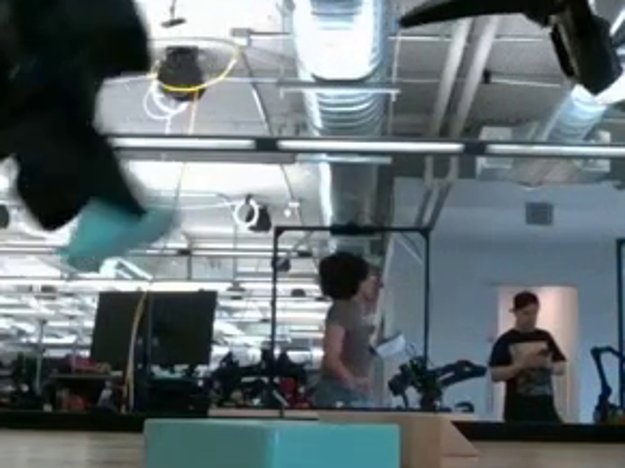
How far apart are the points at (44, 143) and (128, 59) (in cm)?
9.2
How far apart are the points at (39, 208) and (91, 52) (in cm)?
8.9
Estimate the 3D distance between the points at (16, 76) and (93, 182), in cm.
5.6
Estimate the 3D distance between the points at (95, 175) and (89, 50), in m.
0.09
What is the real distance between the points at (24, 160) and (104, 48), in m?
0.09
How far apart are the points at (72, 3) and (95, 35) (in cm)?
1.8
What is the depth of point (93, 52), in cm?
38.1
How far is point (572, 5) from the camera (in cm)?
37.9
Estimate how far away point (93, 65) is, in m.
0.39
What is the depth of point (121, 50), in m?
0.39
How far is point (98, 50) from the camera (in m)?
0.38
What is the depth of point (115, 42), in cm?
38.0
